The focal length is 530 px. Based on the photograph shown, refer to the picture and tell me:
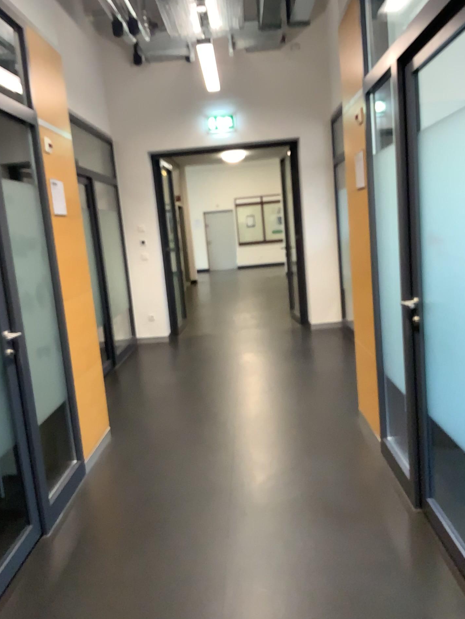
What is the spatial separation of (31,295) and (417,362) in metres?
2.01

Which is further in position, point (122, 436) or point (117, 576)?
point (122, 436)

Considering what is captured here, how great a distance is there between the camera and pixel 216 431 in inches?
147

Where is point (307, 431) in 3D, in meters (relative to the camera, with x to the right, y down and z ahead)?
(0.51, 0.83, 3.60)

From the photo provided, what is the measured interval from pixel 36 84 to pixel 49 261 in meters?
1.01

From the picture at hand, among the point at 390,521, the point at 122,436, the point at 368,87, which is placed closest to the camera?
the point at 390,521

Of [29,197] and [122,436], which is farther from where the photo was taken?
[122,436]

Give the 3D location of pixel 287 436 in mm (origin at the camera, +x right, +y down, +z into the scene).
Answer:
(368, 848, 3545)

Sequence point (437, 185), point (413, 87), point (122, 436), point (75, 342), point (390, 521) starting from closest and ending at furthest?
point (437, 185) → point (413, 87) → point (390, 521) → point (75, 342) → point (122, 436)

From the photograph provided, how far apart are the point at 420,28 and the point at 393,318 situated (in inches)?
52.5

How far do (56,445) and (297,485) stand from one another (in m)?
1.44

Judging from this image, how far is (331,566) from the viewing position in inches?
85.9

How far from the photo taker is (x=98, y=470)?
3302 millimetres

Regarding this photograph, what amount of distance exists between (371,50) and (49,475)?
9.75 feet

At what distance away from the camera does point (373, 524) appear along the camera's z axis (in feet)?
8.02

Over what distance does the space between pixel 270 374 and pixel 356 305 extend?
1763 millimetres

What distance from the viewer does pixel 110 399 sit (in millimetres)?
4680

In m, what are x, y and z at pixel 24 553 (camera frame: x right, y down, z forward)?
(-0.94, 1.11, 2.41)

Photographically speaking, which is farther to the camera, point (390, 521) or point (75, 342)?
point (75, 342)

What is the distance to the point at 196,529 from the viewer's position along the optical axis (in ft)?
8.31

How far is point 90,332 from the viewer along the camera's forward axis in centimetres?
359

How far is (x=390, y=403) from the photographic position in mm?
3000

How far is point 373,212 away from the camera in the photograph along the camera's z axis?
10.2ft
